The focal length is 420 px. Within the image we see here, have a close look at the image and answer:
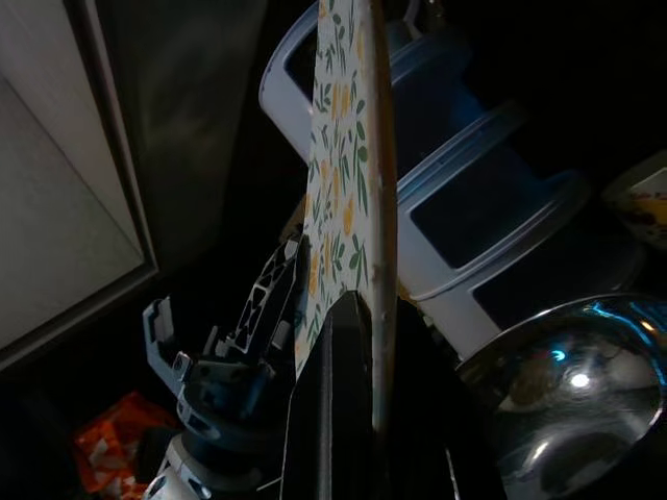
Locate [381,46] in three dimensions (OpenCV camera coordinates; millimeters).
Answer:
(10, -38, 81)

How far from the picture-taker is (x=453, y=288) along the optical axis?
436 mm

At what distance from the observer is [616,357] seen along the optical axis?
0.233 meters

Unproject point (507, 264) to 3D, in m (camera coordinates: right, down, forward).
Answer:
(0.172, 0.021, 0.408)

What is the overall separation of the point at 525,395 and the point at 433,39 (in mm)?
370

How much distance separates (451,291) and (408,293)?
7.8cm

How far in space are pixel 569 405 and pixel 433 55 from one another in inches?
14.53

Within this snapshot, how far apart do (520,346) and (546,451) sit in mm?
73

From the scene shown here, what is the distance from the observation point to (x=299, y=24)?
1.504ft

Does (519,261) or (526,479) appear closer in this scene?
(526,479)

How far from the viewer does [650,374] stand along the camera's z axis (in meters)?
0.210

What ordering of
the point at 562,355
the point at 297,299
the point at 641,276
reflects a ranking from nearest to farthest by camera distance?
the point at 297,299
the point at 562,355
the point at 641,276

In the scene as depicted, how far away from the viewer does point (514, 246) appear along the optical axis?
1.329 feet

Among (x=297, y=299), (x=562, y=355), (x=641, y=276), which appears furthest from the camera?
(x=641, y=276)

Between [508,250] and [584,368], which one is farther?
[508,250]

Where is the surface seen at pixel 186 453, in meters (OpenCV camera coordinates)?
(-0.078, 0.114, 0.226)

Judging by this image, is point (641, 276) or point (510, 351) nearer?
point (510, 351)

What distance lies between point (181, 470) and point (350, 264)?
0.191 m

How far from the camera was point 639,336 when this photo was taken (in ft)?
0.724

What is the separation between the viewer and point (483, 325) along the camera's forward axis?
42.7 cm

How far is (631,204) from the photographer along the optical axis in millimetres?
406

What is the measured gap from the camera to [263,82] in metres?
0.507

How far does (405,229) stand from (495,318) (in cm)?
12.7
